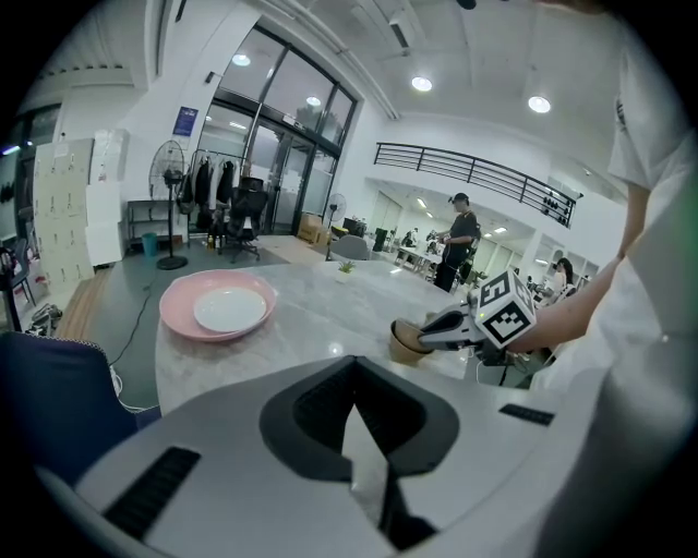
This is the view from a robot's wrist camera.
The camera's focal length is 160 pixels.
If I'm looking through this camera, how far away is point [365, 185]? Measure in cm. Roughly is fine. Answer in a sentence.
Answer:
The camera is separated from point [365, 185] by 498 cm.
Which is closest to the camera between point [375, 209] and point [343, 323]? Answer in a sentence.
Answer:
Checking point [375, 209] against point [343, 323], the one with less depth is point [343, 323].
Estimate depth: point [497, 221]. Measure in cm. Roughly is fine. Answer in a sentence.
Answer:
Point [497, 221] appears at a camera distance of 359 cm.
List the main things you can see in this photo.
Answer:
There is a marble-look table with a pink dish, a white plate, a small potted plant and a brown cup-like container, along with grippers, chairs, fans, a clothes rack and several people.
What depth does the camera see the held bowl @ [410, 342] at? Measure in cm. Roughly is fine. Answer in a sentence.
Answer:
The z-distance from the camera to the held bowl @ [410, 342] is 31 cm.
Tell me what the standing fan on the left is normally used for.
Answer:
Moving air to cool people
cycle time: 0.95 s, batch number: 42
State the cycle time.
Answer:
The cycle time is 0.95 s.
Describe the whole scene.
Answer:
A light-coloured table with dishes and a small plant stands in a bright, high-ceilinged indoor space, and a gripper with black-and-white markers is at a brown container on the right. Behind it are tall glass doors, a rack of clothes, standing fans and office chairs. A person in dark clothing and a cap stands in the background, below a balcony with a black railing.
